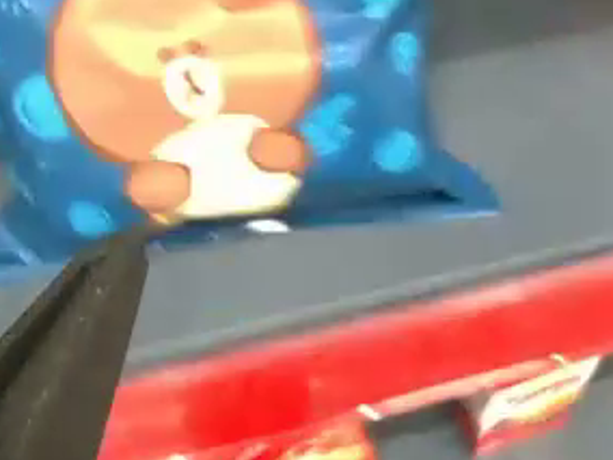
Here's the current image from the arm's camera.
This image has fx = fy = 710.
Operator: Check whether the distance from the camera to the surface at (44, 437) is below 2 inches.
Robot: No.
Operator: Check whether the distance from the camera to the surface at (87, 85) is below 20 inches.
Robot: Yes.
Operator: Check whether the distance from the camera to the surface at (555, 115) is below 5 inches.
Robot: No.
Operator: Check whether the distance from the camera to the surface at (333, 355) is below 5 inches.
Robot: No.
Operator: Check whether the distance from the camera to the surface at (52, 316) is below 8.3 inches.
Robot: Yes.
